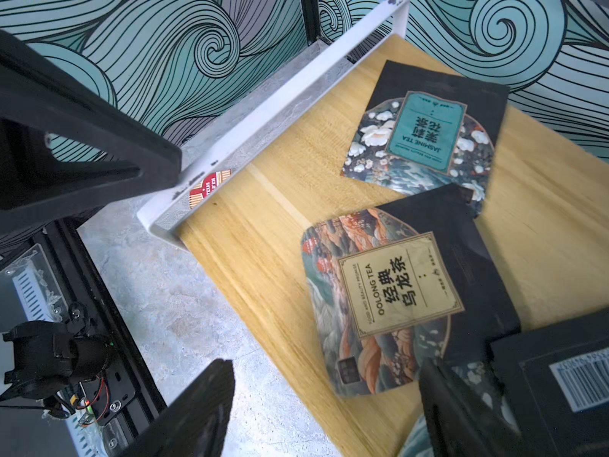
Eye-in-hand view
Question: is the teal jasmine sachet at x=424, y=130 closer than 100 millimeters to the camera
(yes/no)
Answer: No.

Question: Quick sanity check: the spot at pixel x=391, y=359 more than 200 millimeters out from the camera? (yes/no)
Answer: No.

Question: please estimate depth for the spot at pixel x=155, y=103
Answer in mm. Roughly is fine.
Answer: 558 millimeters.

Question: Estimate depth: the tan oolong sachet at x=397, y=293. Answer in mm. Roughly is fine.
Answer: 126 millimeters.

Question: please estimate depth for the spot at pixel x=515, y=21
Answer in mm. Roughly is fine.
Answer: 338 millimeters.

